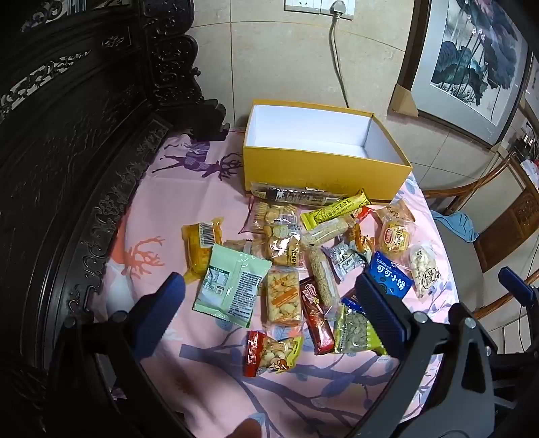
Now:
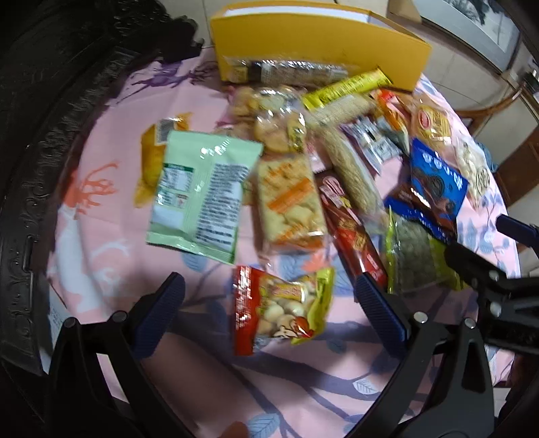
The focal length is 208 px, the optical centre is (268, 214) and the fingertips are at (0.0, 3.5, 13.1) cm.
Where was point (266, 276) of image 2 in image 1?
[267, 337]
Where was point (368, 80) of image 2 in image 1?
[352, 204]
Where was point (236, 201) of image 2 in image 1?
[254, 296]
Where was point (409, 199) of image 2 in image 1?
[358, 299]
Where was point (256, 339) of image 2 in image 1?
[258, 369]
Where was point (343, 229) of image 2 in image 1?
[312, 316]
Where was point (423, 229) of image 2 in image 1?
[364, 317]
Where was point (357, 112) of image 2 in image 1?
[338, 233]
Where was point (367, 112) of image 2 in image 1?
[345, 231]
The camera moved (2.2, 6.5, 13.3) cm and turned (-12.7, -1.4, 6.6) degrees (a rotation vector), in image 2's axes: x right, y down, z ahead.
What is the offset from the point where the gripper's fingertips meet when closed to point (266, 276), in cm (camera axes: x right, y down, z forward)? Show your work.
Match in image 1: (267, 337)
Lens distortion: too large to triangulate
Estimated depth ≈ 15.1 cm
Right of the camera = (x - centre x) · depth / focal length = (266 - 268) · 15.1 / 208 = -0.1 cm
Down from the camera = (y - centre y) · depth / focal length = (276 - 214) · 15.1 / 208 = 4.5 cm
Offset = (right, down, depth) - fingertips = (-0.1, 4.5, 15.1) - (0.0, 3.5, 13.1) = (-0.1, 1.0, 2.0) cm
Between the fingers? no
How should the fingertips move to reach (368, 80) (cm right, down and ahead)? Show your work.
Match in image 1: (352, 204)
Lens distortion: too large to triangulate
Estimated depth ≈ 21.3 cm
Right of the camera ≈ 13.4 cm
Down from the camera ≈ -18.2 cm
Offset = (right, down, depth) - fingertips = (13.4, -18.2, 21.3) - (0.0, 3.5, 13.1) = (13.4, -21.7, 8.2) cm
Between the fingers? no
